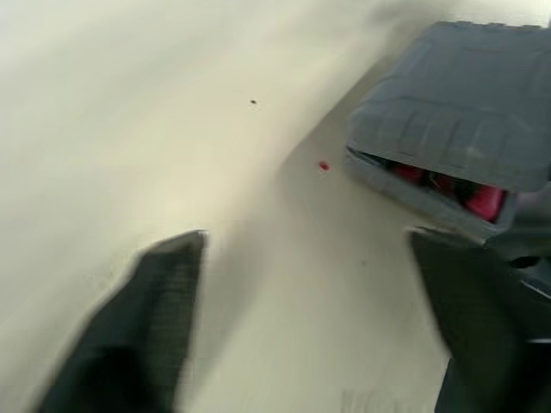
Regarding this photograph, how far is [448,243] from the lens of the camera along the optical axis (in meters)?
0.085

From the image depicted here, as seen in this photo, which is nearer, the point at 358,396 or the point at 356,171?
the point at 358,396

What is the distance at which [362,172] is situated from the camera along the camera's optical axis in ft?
0.720

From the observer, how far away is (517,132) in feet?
0.601

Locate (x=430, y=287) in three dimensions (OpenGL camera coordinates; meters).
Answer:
(0.042, -0.022, -0.092)

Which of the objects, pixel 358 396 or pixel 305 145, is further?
pixel 305 145

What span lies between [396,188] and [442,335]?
138mm

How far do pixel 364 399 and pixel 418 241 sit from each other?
10.8cm

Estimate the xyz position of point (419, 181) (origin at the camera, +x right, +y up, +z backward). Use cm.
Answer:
(8.8, 1.6, -20.8)

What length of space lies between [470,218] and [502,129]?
5.2cm

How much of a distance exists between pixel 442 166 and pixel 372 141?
4.2 centimetres

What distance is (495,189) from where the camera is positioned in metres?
0.194

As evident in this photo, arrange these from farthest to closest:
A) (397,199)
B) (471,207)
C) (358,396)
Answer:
1. (397,199)
2. (471,207)
3. (358,396)

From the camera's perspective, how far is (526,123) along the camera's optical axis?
187 millimetres

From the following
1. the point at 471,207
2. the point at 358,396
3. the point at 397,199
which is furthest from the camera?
the point at 397,199

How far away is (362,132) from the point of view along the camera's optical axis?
20.9cm

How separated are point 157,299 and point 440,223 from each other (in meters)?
0.196

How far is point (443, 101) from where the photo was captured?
0.203 metres

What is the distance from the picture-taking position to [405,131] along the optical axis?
0.645 ft

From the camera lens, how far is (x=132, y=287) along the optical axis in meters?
0.065

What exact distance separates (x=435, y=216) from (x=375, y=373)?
10.1 cm

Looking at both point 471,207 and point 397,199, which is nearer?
point 471,207

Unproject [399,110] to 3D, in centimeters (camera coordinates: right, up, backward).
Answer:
(7.3, 5.9, -20.3)
